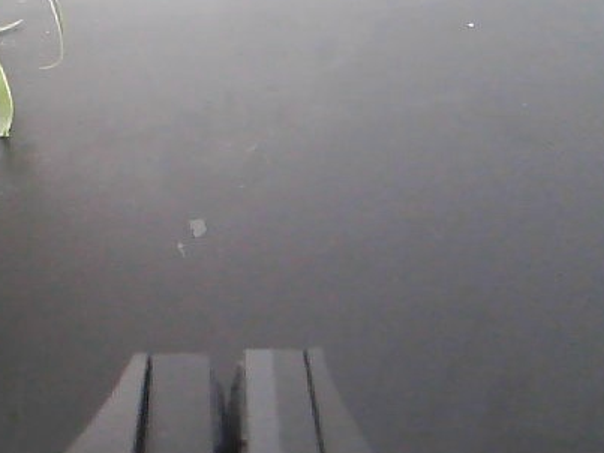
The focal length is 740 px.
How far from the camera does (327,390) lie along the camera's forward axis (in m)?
0.106

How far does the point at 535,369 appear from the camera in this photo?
0.932 feet

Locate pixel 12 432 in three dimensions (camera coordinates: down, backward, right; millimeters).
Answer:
(78, -272, -109)

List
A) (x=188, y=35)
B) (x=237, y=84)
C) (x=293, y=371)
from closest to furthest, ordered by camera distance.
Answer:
(x=293, y=371)
(x=237, y=84)
(x=188, y=35)

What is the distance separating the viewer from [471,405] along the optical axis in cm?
27.2

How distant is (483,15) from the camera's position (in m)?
0.540

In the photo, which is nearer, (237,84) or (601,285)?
(601,285)

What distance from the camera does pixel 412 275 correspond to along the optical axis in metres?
0.329

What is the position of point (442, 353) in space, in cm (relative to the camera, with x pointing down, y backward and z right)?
(4.9, -29.3, 5.3)

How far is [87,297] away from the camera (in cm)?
33.2

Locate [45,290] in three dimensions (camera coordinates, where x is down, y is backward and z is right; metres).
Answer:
(0.030, -0.338, -0.120)

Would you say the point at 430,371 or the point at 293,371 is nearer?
the point at 293,371

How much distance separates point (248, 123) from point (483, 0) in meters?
0.225

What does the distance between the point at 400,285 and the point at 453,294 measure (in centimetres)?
2.2

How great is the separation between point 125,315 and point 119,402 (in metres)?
0.225

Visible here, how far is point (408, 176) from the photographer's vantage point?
0.389m

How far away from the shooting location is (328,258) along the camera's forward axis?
342 mm

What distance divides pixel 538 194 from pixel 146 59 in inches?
11.95

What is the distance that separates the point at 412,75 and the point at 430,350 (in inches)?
9.17

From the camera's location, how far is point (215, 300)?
1.065 ft

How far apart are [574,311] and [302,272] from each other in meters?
0.111

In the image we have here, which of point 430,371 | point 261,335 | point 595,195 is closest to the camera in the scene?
point 430,371

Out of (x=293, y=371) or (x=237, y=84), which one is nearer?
(x=293, y=371)
